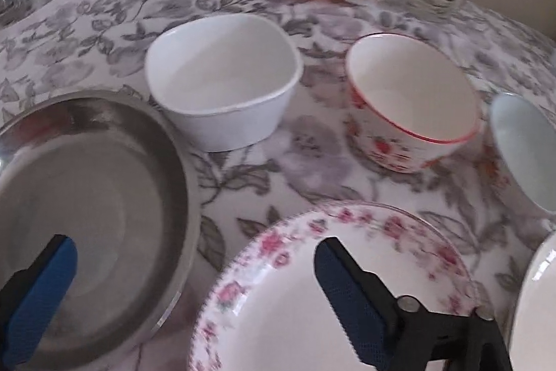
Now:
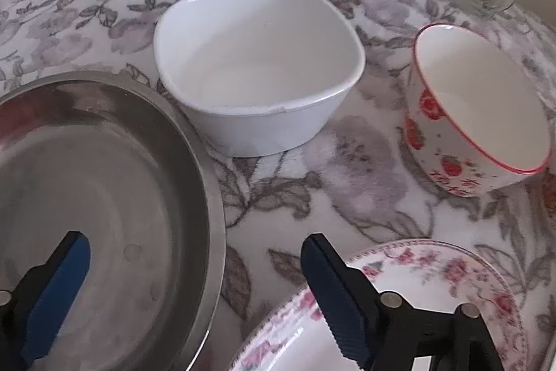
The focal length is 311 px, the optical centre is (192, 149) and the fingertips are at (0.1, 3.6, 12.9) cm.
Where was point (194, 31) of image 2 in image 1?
[177, 55]
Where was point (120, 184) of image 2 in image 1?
[123, 177]
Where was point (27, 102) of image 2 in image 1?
[43, 116]
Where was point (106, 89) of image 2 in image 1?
[109, 104]
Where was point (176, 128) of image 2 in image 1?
[165, 132]
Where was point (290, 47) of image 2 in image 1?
[252, 64]
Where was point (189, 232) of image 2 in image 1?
[176, 208]
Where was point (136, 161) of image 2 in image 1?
[135, 158]
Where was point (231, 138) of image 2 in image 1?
[205, 136]
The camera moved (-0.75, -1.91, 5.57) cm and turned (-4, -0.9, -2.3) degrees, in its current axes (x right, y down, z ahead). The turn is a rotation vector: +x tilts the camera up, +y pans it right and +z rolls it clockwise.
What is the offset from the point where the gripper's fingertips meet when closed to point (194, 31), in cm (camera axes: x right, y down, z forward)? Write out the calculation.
Match in image 1: (177, 55)
Lens distortion: small
Without the rotation = (177, 55) rotated by (4, 0.9, 2.3) degrees = (186, 30)
Disparity in x = 186 - 194 = -8 px, too small to triangulate
Depth by eye ~ 19.4 cm
Right of the camera ~ 0.1 cm
Down from the camera ~ -7.8 cm
From the fingertips = (right, down, depth) - fingertips = (0.1, -7.8, 19.4) - (0.1, 3.6, 12.9) = (0.0, -11.4, 6.5) cm
Between the fingers? no
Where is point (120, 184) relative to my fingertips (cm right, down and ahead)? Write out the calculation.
Match in image 1: (123, 177)
Lens distortion: small
Without the rotation = (123, 177) rotated by (4, 0.9, 2.3) degrees = (128, 152)
Disparity in y = 152 - 184 = -32 px
Pixels from centre = 152 - 149 = 3 px
Depth = (focal length * move down - pixels from centre * move ahead) / disparity = (311 * (-1.91) - 3 * 5.57) / (-32) = (-594.01 - 16.71) / (-32) = -610.72 / (-32) = 19.1 cm
Right of the camera ~ -4.6 cm
Down from the camera ~ 2.2 cm
From the fingertips = (right, down, depth) - fingertips = (-4.6, 2.2, 19.1) - (0.1, 3.6, 12.9) = (-4.7, -1.4, 6.2) cm
Between the fingers? no
